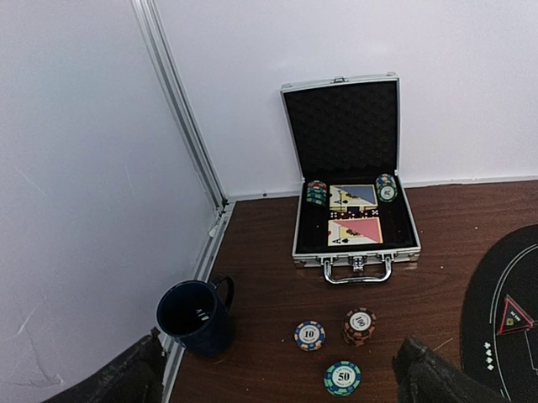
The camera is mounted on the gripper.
Query: How far off is the navy mug from the hand's fingertips? A rough figure will do. Tell me briefly.
Result: 0.34 meters in a straight line.
Query: Do we move right or left to line up with the metal case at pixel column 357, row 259? Tell me briefly.
Result: Right!
Query: How far forward is the metal case, measured from the fingertips along where the gripper points? A rough figure will do. Tell me briefly.
Result: 0.29 meters along the approach axis.
